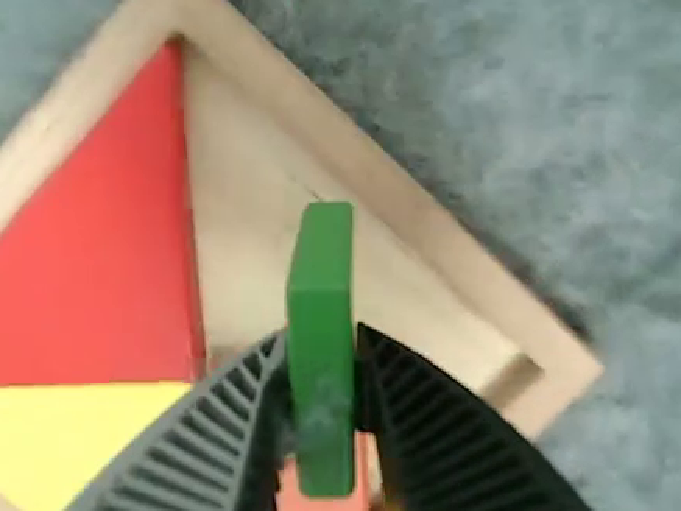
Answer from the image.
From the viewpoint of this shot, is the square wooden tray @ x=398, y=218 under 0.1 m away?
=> nope
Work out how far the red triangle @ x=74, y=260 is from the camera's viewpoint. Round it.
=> 0.14 m
